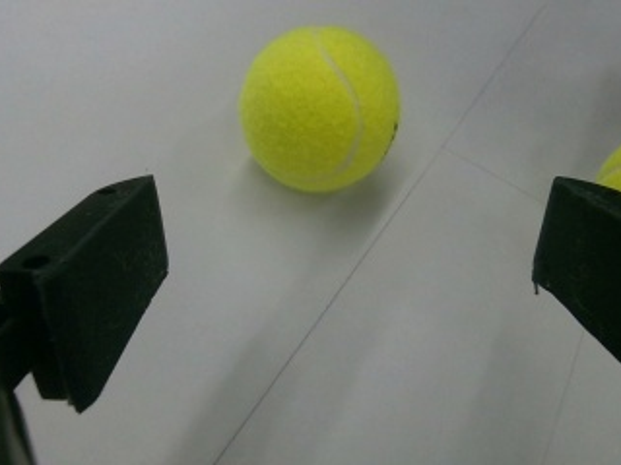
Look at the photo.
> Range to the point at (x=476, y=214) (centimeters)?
about 19.8 centimeters
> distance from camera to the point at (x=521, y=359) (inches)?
about 6.4 inches
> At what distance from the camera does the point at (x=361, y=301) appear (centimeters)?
about 16.9 centimeters
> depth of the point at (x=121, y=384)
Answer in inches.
about 5.7 inches
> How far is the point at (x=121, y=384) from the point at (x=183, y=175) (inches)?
about 3.7 inches
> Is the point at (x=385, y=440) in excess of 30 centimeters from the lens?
no
